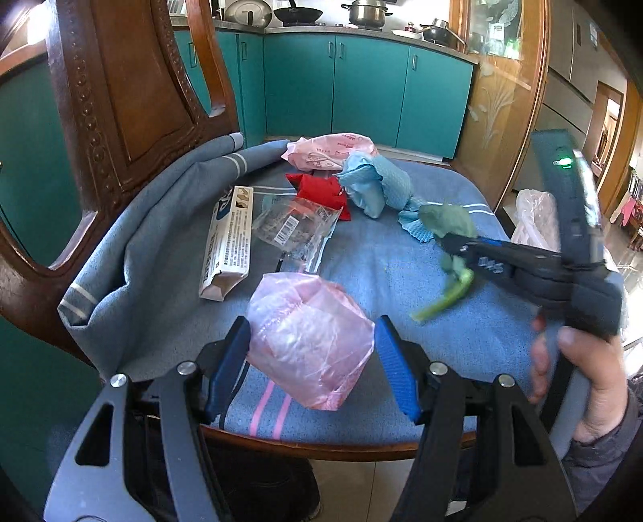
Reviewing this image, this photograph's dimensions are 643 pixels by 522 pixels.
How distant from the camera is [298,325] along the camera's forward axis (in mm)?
115

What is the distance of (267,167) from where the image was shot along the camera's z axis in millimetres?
349

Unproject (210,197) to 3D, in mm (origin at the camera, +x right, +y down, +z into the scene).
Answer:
(-113, -68, 256)

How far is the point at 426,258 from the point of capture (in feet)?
0.741

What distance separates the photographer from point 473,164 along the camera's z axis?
114.6 cm

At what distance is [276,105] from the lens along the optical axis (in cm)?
132.1

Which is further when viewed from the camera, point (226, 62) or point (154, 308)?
point (226, 62)

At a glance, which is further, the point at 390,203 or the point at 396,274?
the point at 390,203

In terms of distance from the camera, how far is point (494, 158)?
0.916 metres

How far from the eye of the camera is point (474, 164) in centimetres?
113.9

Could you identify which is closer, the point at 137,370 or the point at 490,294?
the point at 137,370

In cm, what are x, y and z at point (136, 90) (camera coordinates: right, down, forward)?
(-16.4, -15.7, 14.5)

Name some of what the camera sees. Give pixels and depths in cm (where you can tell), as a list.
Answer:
- clear wrapper (297, 229)
- red packet (322, 191): 26.2 cm
- crumpled pink plastic bag (308, 337): 11.1 cm
- blue towel (382, 261): 22.4 cm
- pink printed bag (330, 151): 32.4 cm
- light blue cloth (374, 185): 25.0 cm

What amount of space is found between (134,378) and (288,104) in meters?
1.576

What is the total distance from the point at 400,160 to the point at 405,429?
368mm

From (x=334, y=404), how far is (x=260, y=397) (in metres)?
0.056

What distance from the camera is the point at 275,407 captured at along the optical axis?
5.14 inches

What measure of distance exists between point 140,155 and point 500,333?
1.173 ft
